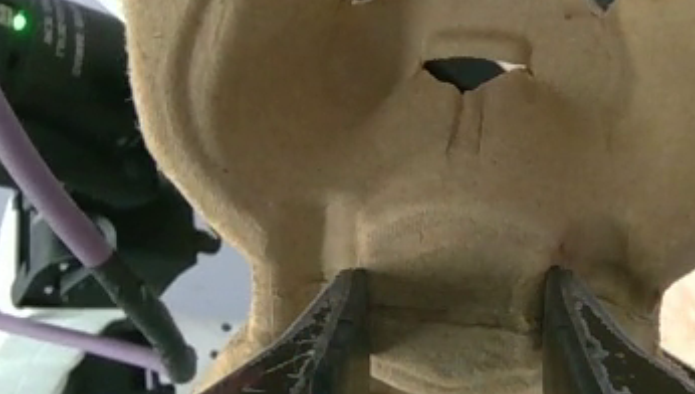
Input: In terms of distance to the camera, which is greater: point (338, 372) or point (35, 169)? Answer in a sentence.
Output: Seen from the camera, of point (338, 372) and point (35, 169) the further one is point (35, 169).
Input: What distance is point (47, 372) from the camera at? Answer in a sentence.
Output: Point (47, 372) sits 49.7 cm from the camera.
Input: What is the distance between point (394, 39) and point (408, 161), measured point to point? Answer in a sentence.
Output: The actual distance between point (394, 39) and point (408, 161) is close to 2.6 cm.
Input: Depth of point (394, 39) from the viewer? Answer in a sentence.
Output: The range from the camera to point (394, 39) is 16.6 cm.
Input: Which one is more in the foreground, point (487, 67) or point (414, 262)? Answer in a sentence.
Output: Of point (414, 262) and point (487, 67), the one nearer the lens is point (414, 262).
Input: Point (408, 161) — depth? Answer in a sentence.
Output: The range from the camera to point (408, 161) is 15.7 cm.
